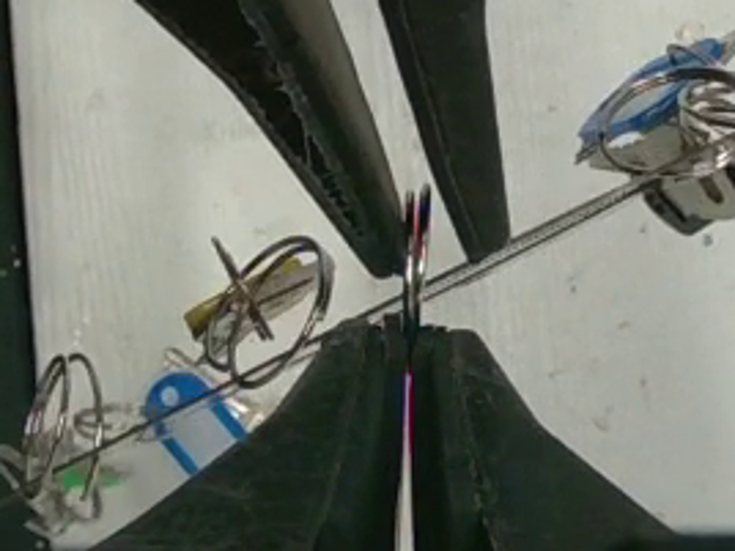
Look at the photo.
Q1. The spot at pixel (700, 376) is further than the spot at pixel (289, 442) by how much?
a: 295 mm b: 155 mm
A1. a

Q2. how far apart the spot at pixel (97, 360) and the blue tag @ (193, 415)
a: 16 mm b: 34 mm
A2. b

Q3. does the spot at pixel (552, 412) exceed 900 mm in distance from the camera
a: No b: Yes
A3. a

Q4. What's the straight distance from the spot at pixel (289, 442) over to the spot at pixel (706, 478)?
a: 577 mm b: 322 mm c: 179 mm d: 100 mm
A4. b

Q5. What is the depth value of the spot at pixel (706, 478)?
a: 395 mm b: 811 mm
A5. a

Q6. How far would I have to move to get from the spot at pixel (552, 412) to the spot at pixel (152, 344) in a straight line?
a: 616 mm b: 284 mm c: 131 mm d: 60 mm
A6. c

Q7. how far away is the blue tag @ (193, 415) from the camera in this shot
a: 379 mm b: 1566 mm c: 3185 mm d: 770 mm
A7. a

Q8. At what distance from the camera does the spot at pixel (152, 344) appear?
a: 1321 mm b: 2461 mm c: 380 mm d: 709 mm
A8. c

